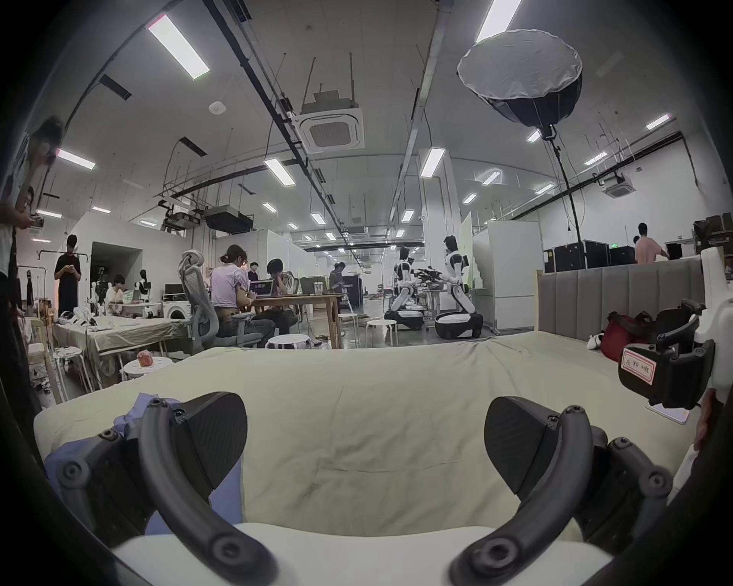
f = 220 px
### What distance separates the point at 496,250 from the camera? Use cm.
288.7

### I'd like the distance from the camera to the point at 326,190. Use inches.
266.3

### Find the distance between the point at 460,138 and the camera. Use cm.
458.3

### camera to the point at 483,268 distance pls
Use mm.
3303

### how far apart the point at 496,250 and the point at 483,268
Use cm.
48.2

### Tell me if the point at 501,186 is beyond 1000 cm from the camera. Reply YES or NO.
NO.

